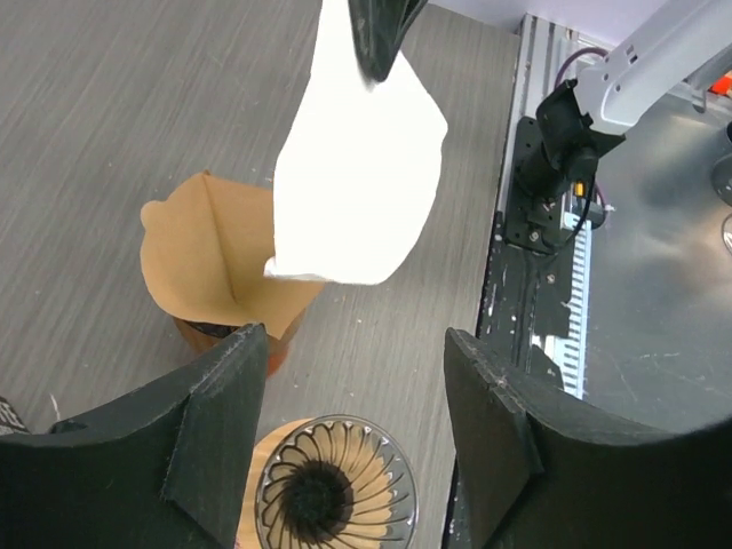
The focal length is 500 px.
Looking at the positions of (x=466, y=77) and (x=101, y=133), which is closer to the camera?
(x=101, y=133)

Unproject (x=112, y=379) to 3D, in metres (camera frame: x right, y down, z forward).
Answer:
(-0.235, 0.097, 0.453)

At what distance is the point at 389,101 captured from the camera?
0.19 metres

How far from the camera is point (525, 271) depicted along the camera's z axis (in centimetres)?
59.2

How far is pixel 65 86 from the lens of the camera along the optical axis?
0.56 metres

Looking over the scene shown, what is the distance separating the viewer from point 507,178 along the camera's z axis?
0.63m

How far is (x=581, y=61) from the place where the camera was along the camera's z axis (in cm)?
75.3

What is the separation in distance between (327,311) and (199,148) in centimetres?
24.1

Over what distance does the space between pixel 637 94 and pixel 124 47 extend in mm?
571

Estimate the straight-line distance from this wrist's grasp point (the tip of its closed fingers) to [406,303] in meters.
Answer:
0.40

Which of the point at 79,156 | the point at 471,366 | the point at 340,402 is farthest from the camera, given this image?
the point at 79,156

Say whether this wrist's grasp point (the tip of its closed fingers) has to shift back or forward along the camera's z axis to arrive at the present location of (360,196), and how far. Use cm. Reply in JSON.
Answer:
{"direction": "forward", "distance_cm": 2.1}

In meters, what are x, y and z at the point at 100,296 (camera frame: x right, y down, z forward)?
(-0.260, 0.022, 0.478)

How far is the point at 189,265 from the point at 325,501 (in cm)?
20.5

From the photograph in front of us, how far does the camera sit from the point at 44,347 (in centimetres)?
45.1

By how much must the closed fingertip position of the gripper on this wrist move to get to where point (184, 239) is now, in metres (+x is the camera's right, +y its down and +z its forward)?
(-0.111, -0.041, 0.164)

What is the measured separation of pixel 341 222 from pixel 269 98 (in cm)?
50.5

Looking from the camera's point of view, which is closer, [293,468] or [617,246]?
[293,468]

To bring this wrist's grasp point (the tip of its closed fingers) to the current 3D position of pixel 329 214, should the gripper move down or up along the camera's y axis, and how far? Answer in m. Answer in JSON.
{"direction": "up", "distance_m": 0.037}

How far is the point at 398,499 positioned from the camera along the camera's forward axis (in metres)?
0.35

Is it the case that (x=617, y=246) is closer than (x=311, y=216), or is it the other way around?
(x=311, y=216)

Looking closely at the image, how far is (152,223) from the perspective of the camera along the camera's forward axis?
0.28 metres

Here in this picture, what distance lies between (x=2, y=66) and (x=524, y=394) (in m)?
0.68

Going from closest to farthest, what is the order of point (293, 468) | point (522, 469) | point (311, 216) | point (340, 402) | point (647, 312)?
point (522, 469) < point (311, 216) < point (293, 468) < point (340, 402) < point (647, 312)

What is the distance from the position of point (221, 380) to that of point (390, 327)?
43.4 cm

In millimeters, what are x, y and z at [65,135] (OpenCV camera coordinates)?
(-328, -152, 533)

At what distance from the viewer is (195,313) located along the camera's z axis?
284mm
